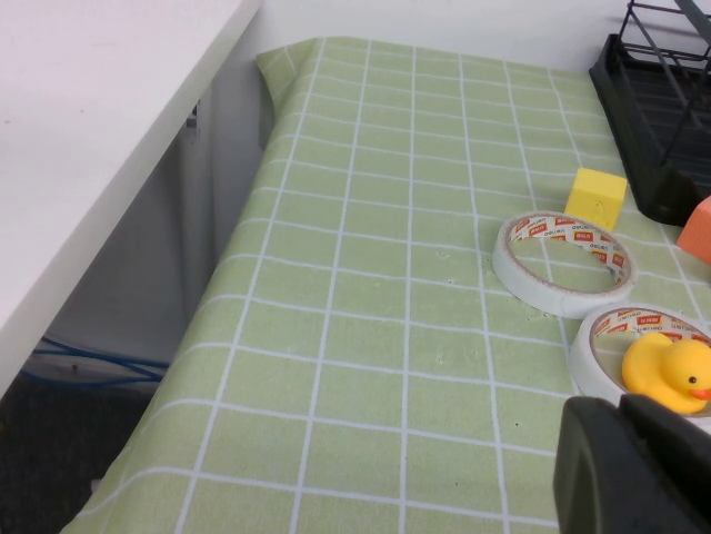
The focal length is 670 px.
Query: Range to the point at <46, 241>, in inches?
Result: 15.5 in.
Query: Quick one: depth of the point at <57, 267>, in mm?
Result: Roughly 388 mm from the viewpoint.
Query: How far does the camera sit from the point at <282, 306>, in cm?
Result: It's roughly 40.3 cm from the lens.
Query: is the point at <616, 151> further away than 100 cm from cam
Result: no
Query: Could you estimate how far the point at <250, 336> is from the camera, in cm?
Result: The camera is 38.1 cm from the point at <250, 336>.
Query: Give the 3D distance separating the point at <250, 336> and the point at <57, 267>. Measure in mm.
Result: I'd say 118 mm.
